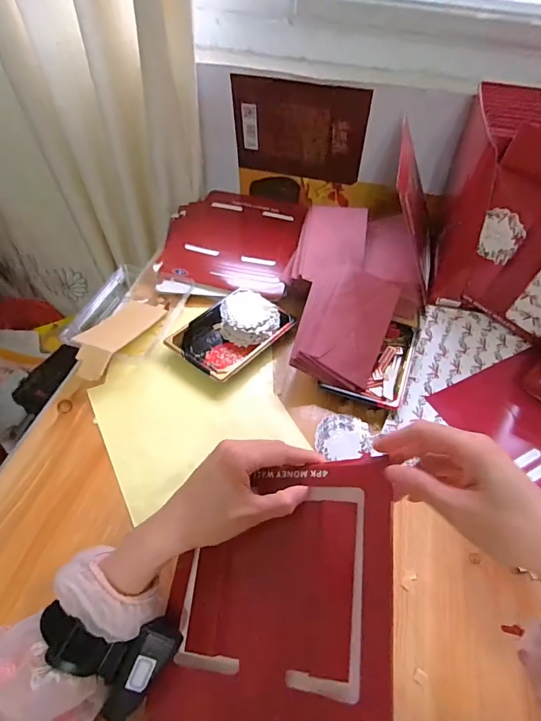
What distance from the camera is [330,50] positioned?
29.40 inches

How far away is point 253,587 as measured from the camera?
0.335 metres

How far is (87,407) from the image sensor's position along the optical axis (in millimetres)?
535

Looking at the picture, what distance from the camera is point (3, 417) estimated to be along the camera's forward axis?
1151 millimetres

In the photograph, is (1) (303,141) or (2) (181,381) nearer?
(2) (181,381)

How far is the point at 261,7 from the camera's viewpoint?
73.8 centimetres

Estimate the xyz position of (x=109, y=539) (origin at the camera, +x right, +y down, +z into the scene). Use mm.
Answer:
(-164, 186, 419)

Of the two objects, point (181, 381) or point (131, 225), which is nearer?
point (181, 381)

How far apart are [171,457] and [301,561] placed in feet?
0.729

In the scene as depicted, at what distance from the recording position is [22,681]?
0.286 m

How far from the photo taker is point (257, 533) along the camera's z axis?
0.355 meters

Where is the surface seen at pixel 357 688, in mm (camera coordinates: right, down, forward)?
(60, 227, 263)

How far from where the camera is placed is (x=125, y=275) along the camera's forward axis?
67.0 cm

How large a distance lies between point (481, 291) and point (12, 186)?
3.155 feet

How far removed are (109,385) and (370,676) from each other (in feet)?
1.459

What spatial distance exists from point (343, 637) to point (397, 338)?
16.98 inches

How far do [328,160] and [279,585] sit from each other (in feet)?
2.429

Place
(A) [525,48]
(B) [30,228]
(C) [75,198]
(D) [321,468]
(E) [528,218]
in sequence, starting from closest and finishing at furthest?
(D) [321,468] < (E) [528,218] < (A) [525,48] < (C) [75,198] < (B) [30,228]

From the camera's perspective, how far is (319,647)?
29.0 cm

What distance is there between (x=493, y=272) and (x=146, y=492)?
0.556 metres

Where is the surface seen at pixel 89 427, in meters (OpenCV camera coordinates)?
(-0.221, 0.085, 0.516)

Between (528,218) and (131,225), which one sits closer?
(528,218)

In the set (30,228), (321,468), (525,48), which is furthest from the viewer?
(30,228)
